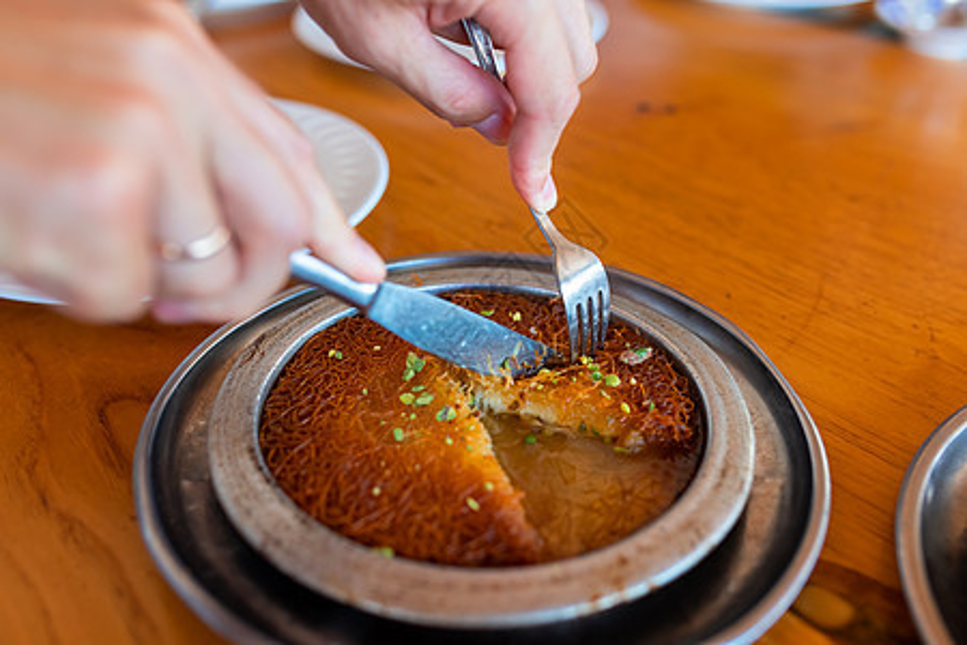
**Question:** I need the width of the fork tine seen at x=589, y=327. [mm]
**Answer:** 4 millimeters.

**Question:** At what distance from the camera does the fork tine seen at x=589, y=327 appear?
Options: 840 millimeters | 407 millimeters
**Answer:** 407 millimeters

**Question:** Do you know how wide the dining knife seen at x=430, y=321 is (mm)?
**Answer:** 18 millimeters.

